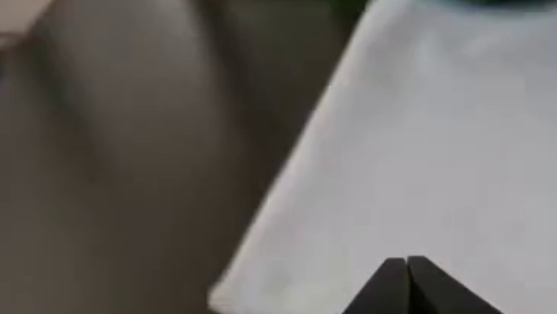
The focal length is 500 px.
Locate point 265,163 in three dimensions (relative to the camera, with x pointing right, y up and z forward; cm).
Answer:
(-0.5, -0.3, 21.4)

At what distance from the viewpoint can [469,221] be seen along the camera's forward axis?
162 mm

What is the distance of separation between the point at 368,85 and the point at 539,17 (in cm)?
8.8

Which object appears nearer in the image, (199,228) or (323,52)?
(199,228)

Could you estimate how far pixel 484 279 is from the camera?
147 mm

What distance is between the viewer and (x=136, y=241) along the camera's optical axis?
0.205 m

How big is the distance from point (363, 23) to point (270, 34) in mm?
52

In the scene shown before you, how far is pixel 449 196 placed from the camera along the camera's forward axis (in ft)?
0.564

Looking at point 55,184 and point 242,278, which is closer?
point 242,278

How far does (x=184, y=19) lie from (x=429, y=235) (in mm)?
219

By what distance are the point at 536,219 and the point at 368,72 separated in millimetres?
109

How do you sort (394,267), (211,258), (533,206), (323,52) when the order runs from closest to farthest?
(394,267)
(533,206)
(211,258)
(323,52)

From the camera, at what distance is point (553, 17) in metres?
0.219

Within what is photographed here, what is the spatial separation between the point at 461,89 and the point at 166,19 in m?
0.197

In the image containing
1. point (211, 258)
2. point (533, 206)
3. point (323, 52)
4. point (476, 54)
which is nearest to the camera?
point (533, 206)

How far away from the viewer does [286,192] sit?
0.198m

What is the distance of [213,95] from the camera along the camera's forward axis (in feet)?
0.845

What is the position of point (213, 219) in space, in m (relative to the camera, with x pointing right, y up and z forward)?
(-0.025, -0.025, 0.201)

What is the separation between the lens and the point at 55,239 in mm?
221

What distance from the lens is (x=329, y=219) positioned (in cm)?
18.3

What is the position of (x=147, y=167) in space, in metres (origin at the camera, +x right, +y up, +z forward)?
(-0.057, -0.005, 0.235)

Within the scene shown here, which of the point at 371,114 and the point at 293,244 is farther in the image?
the point at 371,114

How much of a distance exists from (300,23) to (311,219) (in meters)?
0.134
